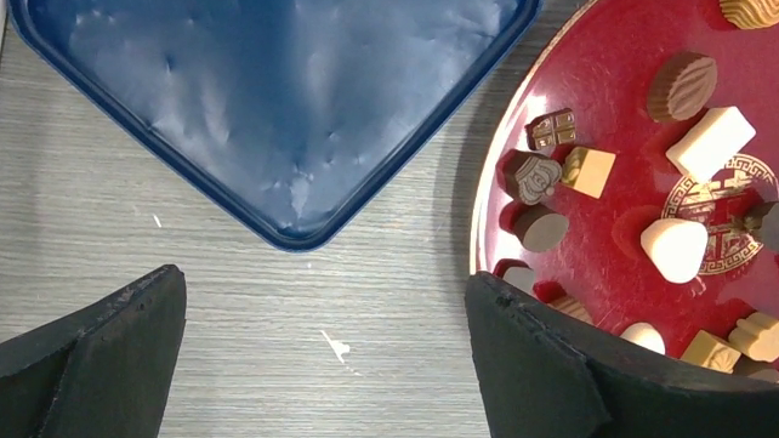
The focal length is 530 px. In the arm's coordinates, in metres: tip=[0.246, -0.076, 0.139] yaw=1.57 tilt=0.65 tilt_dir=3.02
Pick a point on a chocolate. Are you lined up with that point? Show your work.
Chocolate: pixel (530, 170)
Going straight down, the gripper lands at: (303, 195)
Gap right in the image ≈ 0.112 m
Gap up in the image ≈ 0.015 m
Image right, in the arm's axes = (cos(yaw), sin(yaw)) = (cos(1.57), sin(1.57)) = (0.001, 1.000)
Image up, in the arm's axes = (-sin(yaw), cos(yaw)) = (-1.000, 0.001)
Move = gap right × image right + gap up × image up = 0.112 × (0.001, 1.000) + 0.015 × (-1.000, 0.001) = (-0.015, 0.112) m
Target = tip + move = (0.246, -0.076) + (-0.015, 0.112) = (0.231, 0.036) m
Length of the move = √((-0.015)² + 0.112²) = 0.113 m
Lined up (within 0.02 m)? 0.113 ≥ 0.02, so no
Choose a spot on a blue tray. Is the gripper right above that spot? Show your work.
Blue tray: pixel (280, 45)
Going straight down, the gripper lands at: (303, 195)
Gap right in the image ≈ -0.010 m
Gap up in the image ≈ 0.074 m
Image right, in the arm's axes = (cos(yaw), sin(yaw)) = (cos(1.57), sin(1.57)) = (0.001, 1.000)
Image up, in the arm's axes = (-sin(yaw), cos(yaw)) = (-1.000, 0.001)
Move = gap right × image right + gap up × image up = -0.010 × (0.001, 1.000) + 0.074 × (-1.000, 0.001) = (-0.074, -0.010) m
Target = tip + move = (0.246, -0.076) + (-0.074, -0.010) = (0.172, -0.086) m
Length of the move = √((-0.074)² + (-0.010)²) = 0.075 m
Lined up (within 0.02 m)? 0.075 ≥ 0.02, so no
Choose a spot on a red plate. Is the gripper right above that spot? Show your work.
Red plate: pixel (652, 17)
Going straight down, the gripper lands at: (303, 195)
Gap right in the image ≈ 0.174 m
Gap up in the image ≈ 0.089 m
Image right, in the arm's axes = (cos(yaw), sin(yaw)) = (cos(1.57), sin(1.57)) = (0.001, 1.000)
Image up, in the arm's axes = (-sin(yaw), cos(yaw)) = (-1.000, 0.001)
Move = gap right × image right + gap up × image up = 0.174 × (0.001, 1.000) + 0.089 × (-1.000, 0.001) = (-0.089, 0.174) m
Target = tip + move = (0.246, -0.076) + (-0.089, 0.174) = (0.157, 0.098) m
Length of the move = √((-0.089)² + 0.174²) = 0.195 m
Lined up (within 0.02 m)? 0.195 ≥ 0.02, so no
